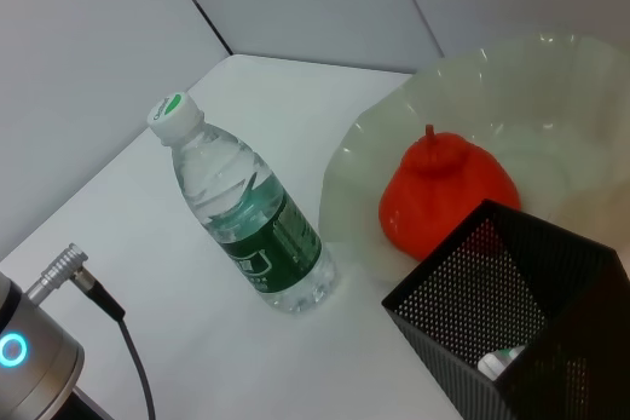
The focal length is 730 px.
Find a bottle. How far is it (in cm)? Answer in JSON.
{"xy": [246, 222], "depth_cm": 47.5}
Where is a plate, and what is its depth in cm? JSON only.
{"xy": [533, 95], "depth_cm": 51.8}
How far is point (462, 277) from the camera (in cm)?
34.4
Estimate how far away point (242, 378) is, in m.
0.504
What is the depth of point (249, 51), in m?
0.934
